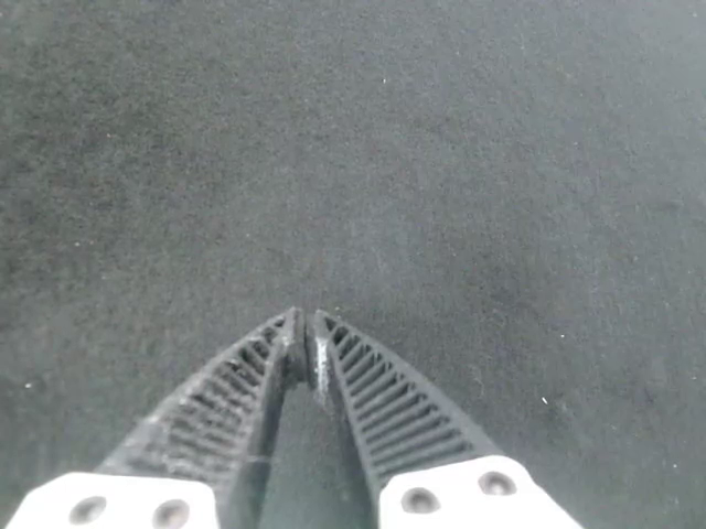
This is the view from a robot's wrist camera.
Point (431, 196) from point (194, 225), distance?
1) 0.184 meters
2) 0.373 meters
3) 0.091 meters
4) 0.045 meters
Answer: 3) 0.091 meters
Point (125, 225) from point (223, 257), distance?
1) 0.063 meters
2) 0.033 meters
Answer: 2) 0.033 meters
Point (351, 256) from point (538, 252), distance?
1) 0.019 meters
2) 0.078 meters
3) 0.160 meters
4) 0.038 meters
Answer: 2) 0.078 meters
